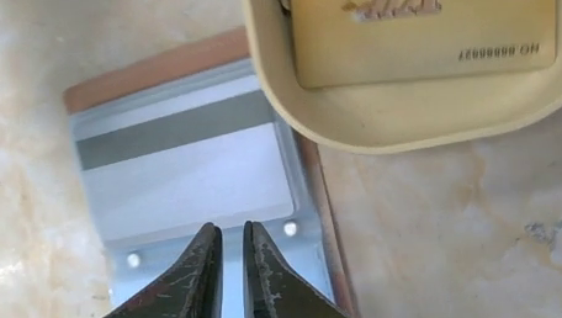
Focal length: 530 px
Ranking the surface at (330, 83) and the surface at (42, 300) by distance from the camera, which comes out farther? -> The surface at (42, 300) is deeper.
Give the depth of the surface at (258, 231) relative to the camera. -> I'd say 5 inches.
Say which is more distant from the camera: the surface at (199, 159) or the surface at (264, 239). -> The more distant is the surface at (199, 159).
